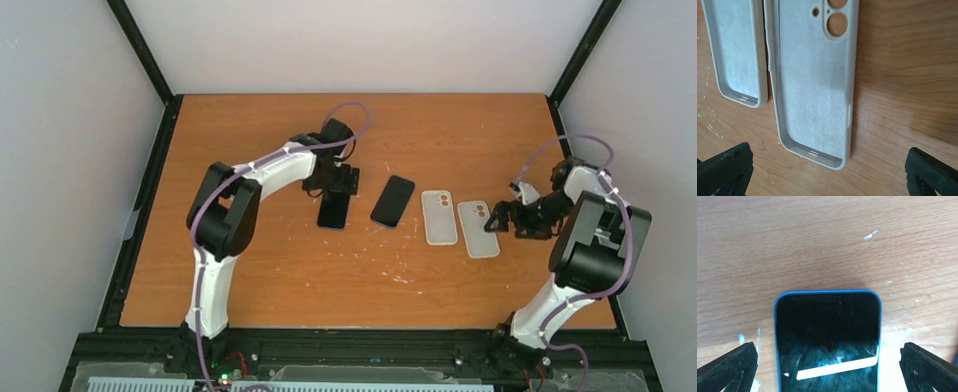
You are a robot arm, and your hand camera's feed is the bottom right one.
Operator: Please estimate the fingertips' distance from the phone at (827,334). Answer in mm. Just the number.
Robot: 18
